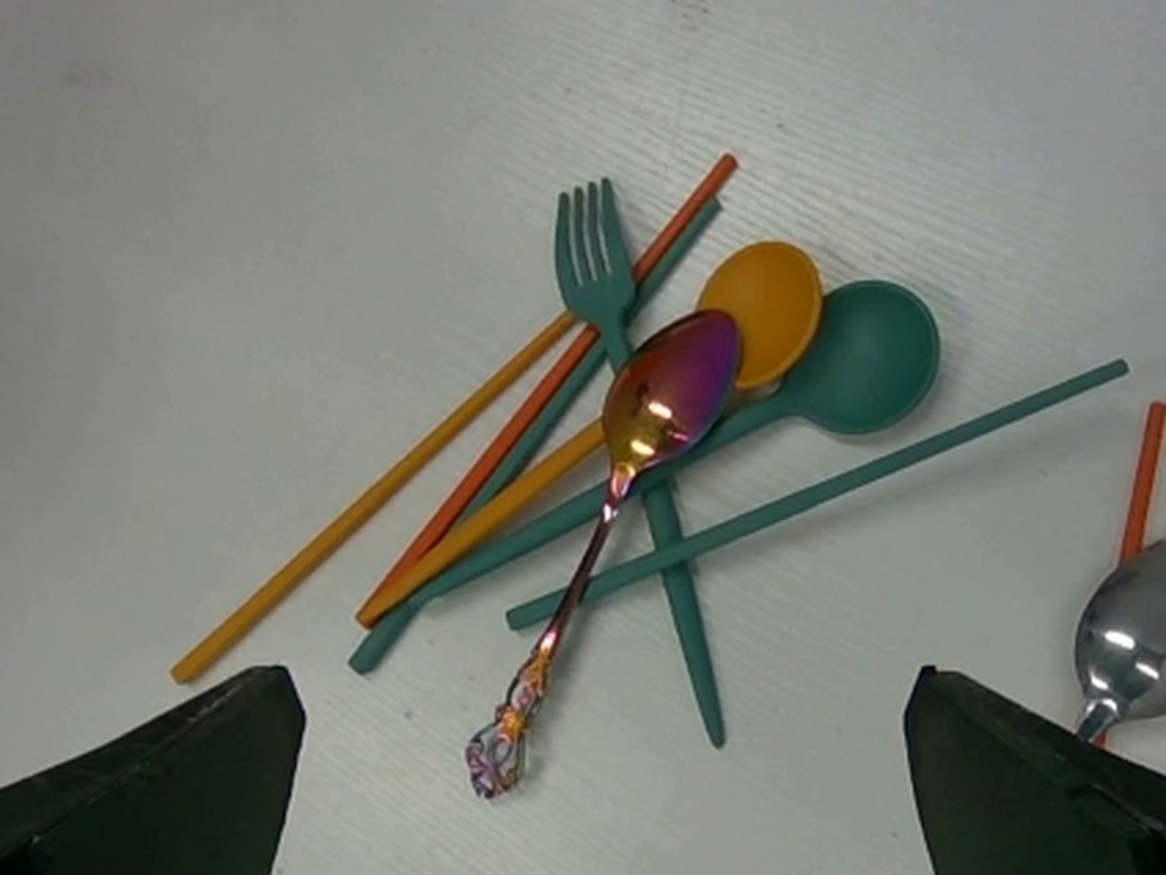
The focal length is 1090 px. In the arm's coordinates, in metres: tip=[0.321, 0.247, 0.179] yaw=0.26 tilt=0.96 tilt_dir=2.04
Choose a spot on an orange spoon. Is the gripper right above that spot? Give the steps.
Orange spoon: pixel (768, 306)
Spot straight below the gripper: (784, 649)
Gap right in the picture ≈ 0.000 m
Gap up in the picture ≈ 0.097 m
Picture right, in the arm's axes = (cos(yaw), sin(yaw)) = (cos(0.26), sin(0.26)) = (0.966, 0.257)
Picture up, in the arm's axes = (-sin(yaw), cos(yaw)) = (-0.257, 0.966)
Move = gap right × picture right + gap up × picture up = 0.000 × (0.966, 0.257) + 0.097 × (-0.257, 0.966) = (-0.025, 0.094) m
Target = tip + move = (0.321, 0.247) + (-0.025, 0.094) = (0.296, 0.341) m
Length of the move = √((-0.025)² + 0.094²) = 0.097 m
Lined up (within 0.02 m)? 0.097 ≥ 0.02, so no
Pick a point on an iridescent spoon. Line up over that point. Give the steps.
Iridescent spoon: pixel (669, 378)
Spot straight below the gripper: (784, 649)
Gap right in the picture ≈ -0.027 m
Gap up in the picture ≈ 0.078 m
Picture right, in the arm's axes = (cos(yaw), sin(yaw)) = (cos(0.26), sin(0.26)) = (0.966, 0.257)
Picture up, in the arm's axes = (-sin(yaw), cos(yaw)) = (-0.257, 0.966)
Move = gap right × picture right + gap up × picture up = -0.027 × (0.966, 0.257) + 0.078 × (-0.257, 0.966) = (-0.046, 0.068) m
Target = tip + move = (0.321, 0.247) + (-0.046, 0.068) = (0.275, 0.315) m
Length of the move = √((-0.046)² + 0.068²) = 0.082 m
Already lined up (within 0.02 m)? 0.082 ≥ 0.02, so no
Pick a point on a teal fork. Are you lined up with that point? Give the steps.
Teal fork: pixel (603, 254)
Spot straight below the gripper: (784, 649)
Gap right in the picture ≈ -0.050 m
Gap up in the picture ≈ 0.120 m
Picture right, in the arm's axes = (cos(yaw), sin(yaw)) = (cos(0.26), sin(0.26)) = (0.966, 0.257)
Picture up, in the arm's axes = (-sin(yaw), cos(yaw)) = (-0.257, 0.966)
Move = gap right × picture right + gap up × picture up = -0.050 × (0.966, 0.257) + 0.120 × (-0.257, 0.966) = (-0.079, 0.103) m
Target = tip + move = (0.321, 0.247) + (-0.079, 0.103) = (0.242, 0.350) m
Length of the move = √((-0.079)² + 0.103²) = 0.130 m
Lined up (within 0.02 m)? 0.130 ≥ 0.02, so no
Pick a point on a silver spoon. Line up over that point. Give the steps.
Silver spoon: pixel (1156, 623)
Spot straight below the gripper: (784, 649)
Gap right in the picture ≈ 0.097 m
Gap up in the picture ≈ 0.007 m
Picture right, in the arm's axes = (cos(yaw), sin(yaw)) = (cos(0.26), sin(0.26)) = (0.966, 0.257)
Picture up, in the arm's axes = (-sin(yaw), cos(yaw)) = (-0.257, 0.966)
Move = gap right × picture right + gap up × picture up = 0.097 × (0.966, 0.257) + 0.007 × (-0.257, 0.966) = (0.092, 0.032) m
Target = tip + move = (0.321, 0.247) + (0.092, 0.032) = (0.413, 0.279) m
Length of the move = √(0.092² + 0.032²) = 0.097 m
Already lined up (within 0.02 m)? 0.097 ≥ 0.02, so no
